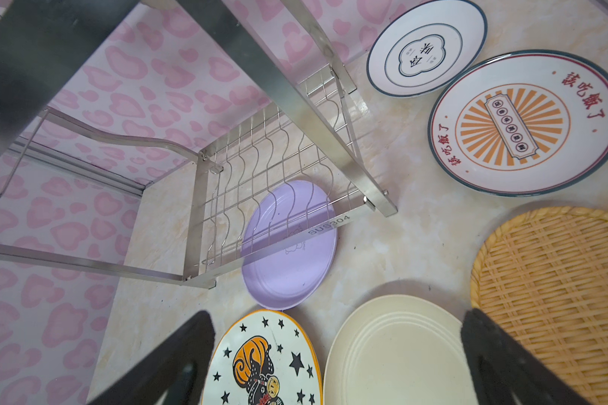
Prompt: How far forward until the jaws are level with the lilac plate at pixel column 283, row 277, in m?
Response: 0.244 metres

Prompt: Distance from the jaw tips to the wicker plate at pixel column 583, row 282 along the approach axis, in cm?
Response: 10.9 centimetres

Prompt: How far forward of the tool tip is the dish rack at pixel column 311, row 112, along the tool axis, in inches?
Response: 4.2 inches

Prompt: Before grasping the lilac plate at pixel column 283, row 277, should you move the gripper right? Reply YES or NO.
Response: NO

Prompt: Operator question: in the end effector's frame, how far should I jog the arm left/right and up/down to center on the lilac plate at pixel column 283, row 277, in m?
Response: 0.082 metres left; 0.234 metres down

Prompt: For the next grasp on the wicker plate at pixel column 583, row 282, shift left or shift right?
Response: right

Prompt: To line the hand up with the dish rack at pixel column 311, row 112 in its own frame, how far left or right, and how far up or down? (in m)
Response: 0.014 metres left; 0.051 metres up

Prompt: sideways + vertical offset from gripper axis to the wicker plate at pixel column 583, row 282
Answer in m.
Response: 0.238 metres right; 0.100 metres down

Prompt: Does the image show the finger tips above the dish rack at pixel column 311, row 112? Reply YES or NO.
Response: NO

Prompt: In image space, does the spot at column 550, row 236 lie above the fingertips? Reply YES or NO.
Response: YES

